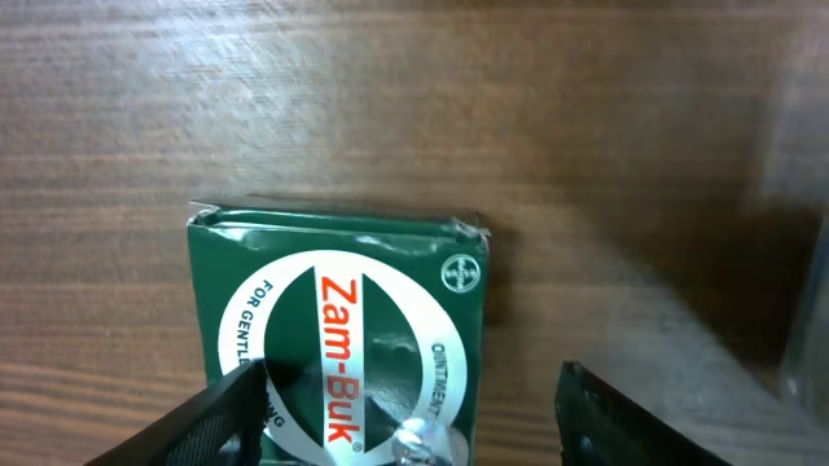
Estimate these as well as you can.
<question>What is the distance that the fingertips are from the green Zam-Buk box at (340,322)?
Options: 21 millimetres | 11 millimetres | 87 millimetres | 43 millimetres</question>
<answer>21 millimetres</answer>
